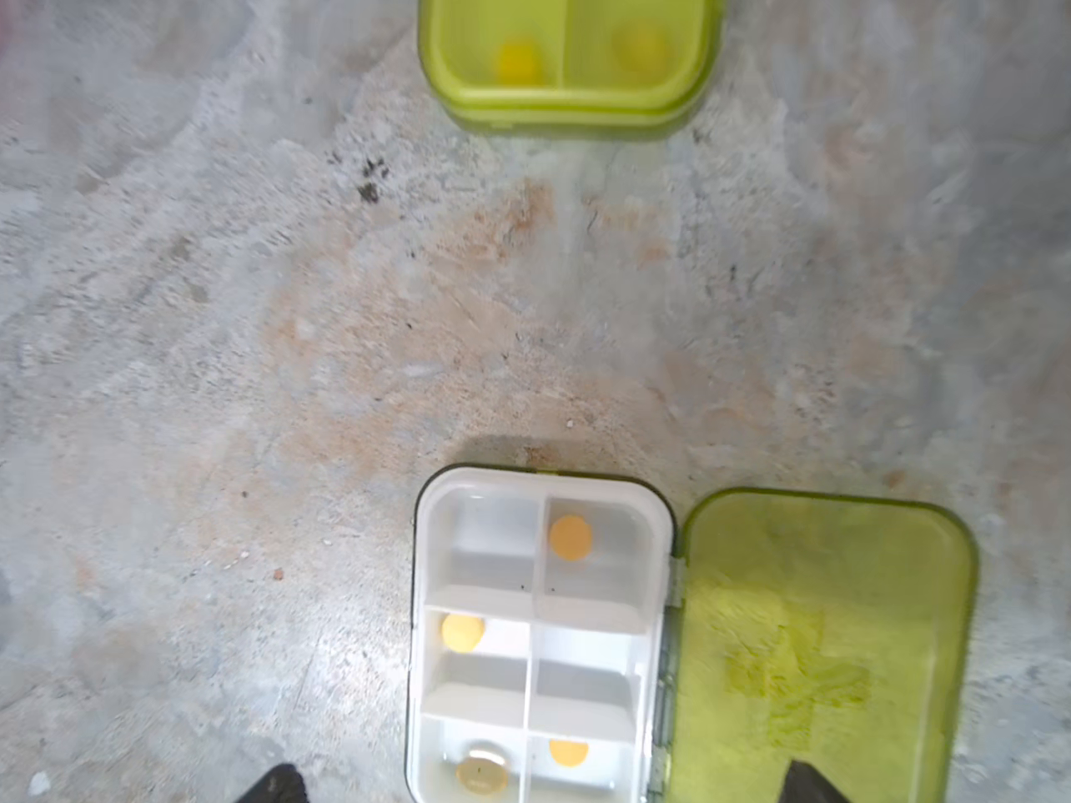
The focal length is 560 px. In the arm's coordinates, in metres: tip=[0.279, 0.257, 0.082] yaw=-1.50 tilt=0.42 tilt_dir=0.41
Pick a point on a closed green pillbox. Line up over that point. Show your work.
Closed green pillbox: pixel (572, 31)
Going straight down, the gripper lands at: (572, 637)
Offset right in the image ≈ 0.000 m
Offset up in the image ≈ 0.143 m
Image right, in the arm's axes = (cos(yaw), sin(yaw)) = (cos(-1.50), sin(-1.50)) = (0.071, -0.997)
Image up, in the arm's axes = (-sin(yaw), cos(yaw)) = (0.997, 0.071)
Move = offset right · image right + offset up · image up = 0.000 · (0.071, -0.997) + 0.143 · (0.997, 0.071) = (0.143, 0.010) m
Goal = tip + move = (0.279, 0.257) + (0.143, 0.010) = (0.422, 0.267) m
Distance to move = √(0.143² + 0.010²) = 0.143 m
Lined up before moving (within 0.02 m)? 0.143 ≥ 0.02, so no
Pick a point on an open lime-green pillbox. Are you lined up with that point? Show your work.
Open lime-green pillbox: pixel (539, 656)
Going straight down, the gripper lands at: (572, 637)
Offset right in the image ≈ -0.009 m
Offset up in the image ≈ -0.005 m
Image right, in the arm's axes = (cos(yaw), sin(yaw)) = (cos(-1.50), sin(-1.50)) = (0.071, -0.997)
Image up, in the arm's axes = (-sin(yaw), cos(yaw)) = (0.997, 0.071)
Move = offset right · image right + offset up · image up = -0.009 · (0.071, -0.997) + (-0.005) · (0.997, 0.071) = (-0.006, 0.009) m
Goal = tip + move = (0.279, 0.257) + (-0.006, 0.009) = (0.273, 0.266) m
Distance to move = √((-0.006)² + 0.009²) = 0.011 m
Lined up (within 0.02 m)? 0.011 < 0.02, so yes
